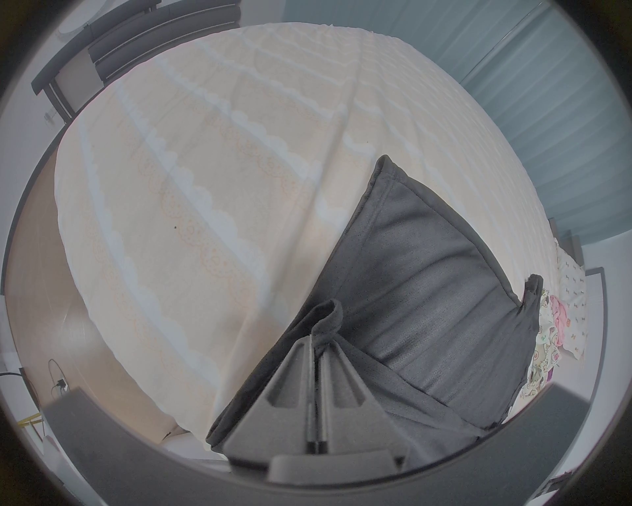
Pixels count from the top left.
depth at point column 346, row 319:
0.113 metres
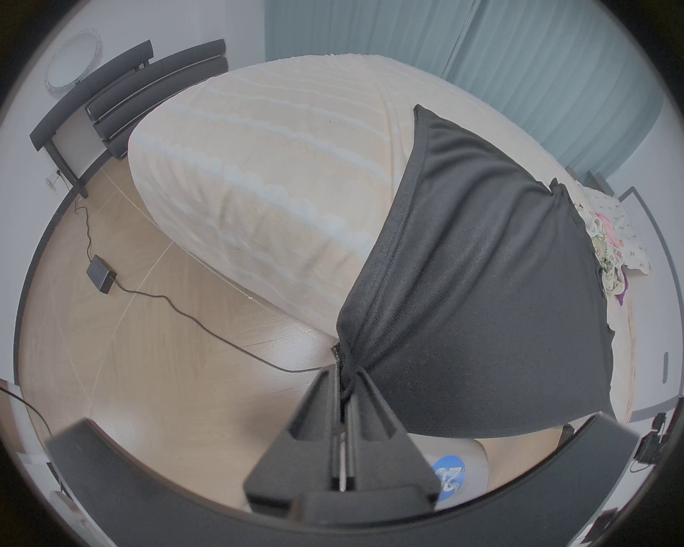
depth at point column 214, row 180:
0.151 metres
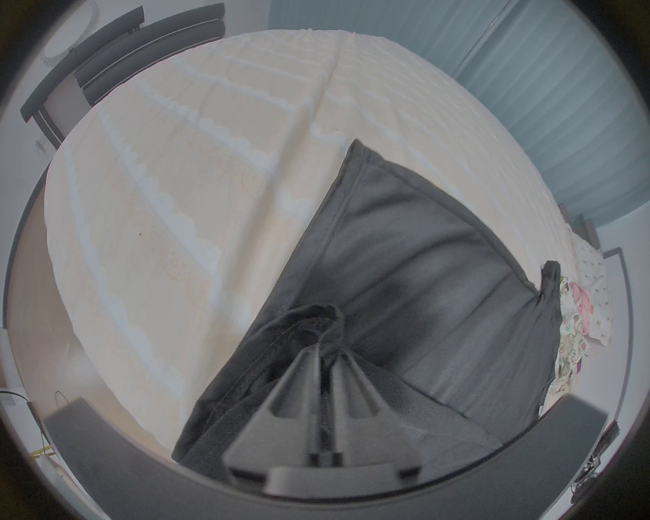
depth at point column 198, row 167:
0.111 metres
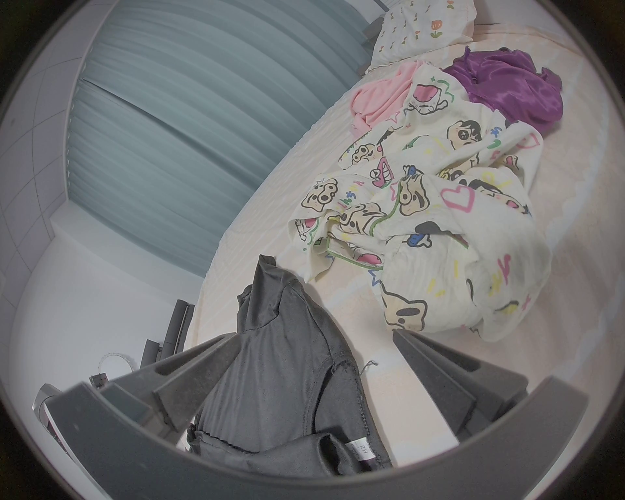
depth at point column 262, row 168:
1.354 metres
